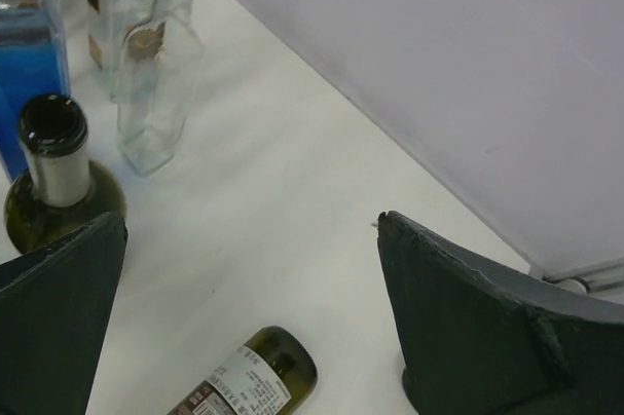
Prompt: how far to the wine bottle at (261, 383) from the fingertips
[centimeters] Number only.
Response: 28

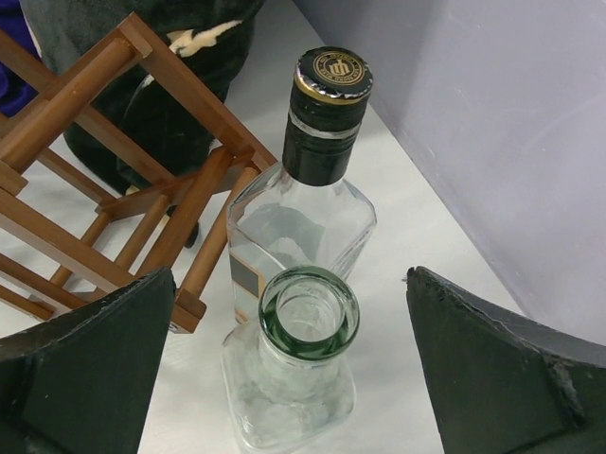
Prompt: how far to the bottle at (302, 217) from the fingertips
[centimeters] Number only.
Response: 5

